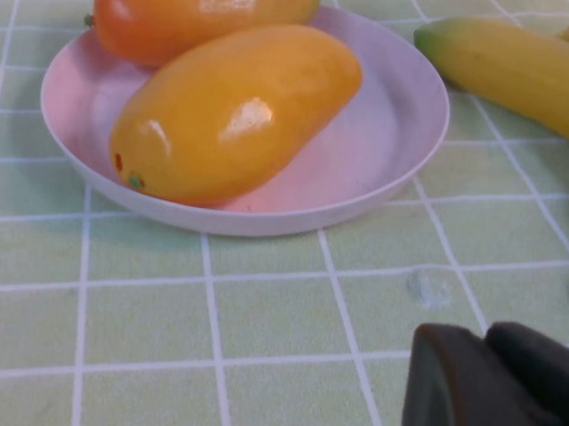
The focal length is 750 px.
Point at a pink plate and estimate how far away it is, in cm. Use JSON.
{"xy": [357, 163], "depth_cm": 34.4}
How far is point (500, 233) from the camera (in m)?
0.311
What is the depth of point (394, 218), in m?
0.318
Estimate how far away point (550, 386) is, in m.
0.090
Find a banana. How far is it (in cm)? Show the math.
Location: (516, 67)
Opposite edges: (495, 102), (530, 29)
Size in pixels = √((530 - 495)² + (102 - 29)²) = 81 px
Physical size ≈ 3.9 cm
Distance = focal length · physical size / size in pixels = 750 · 3.9 / 81 = 36.1 cm
